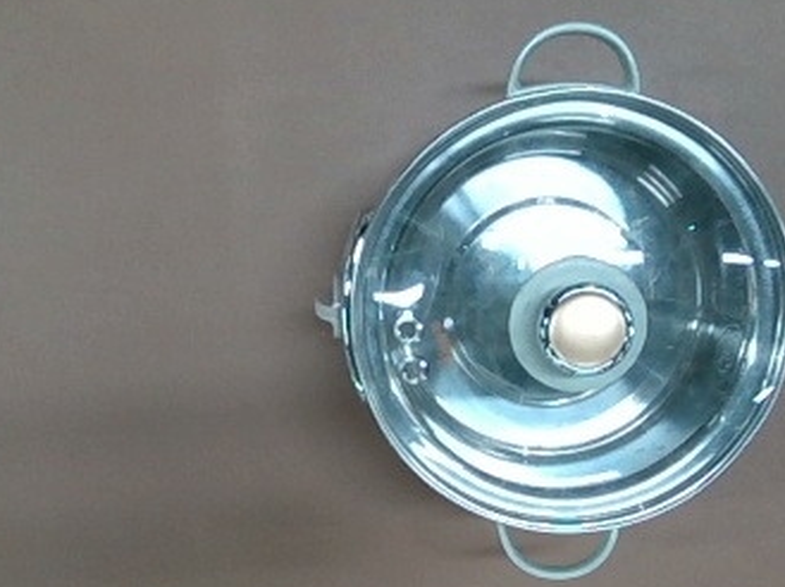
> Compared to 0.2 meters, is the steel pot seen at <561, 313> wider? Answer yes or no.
Yes.
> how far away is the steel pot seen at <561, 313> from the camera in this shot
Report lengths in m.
0.449 meters.
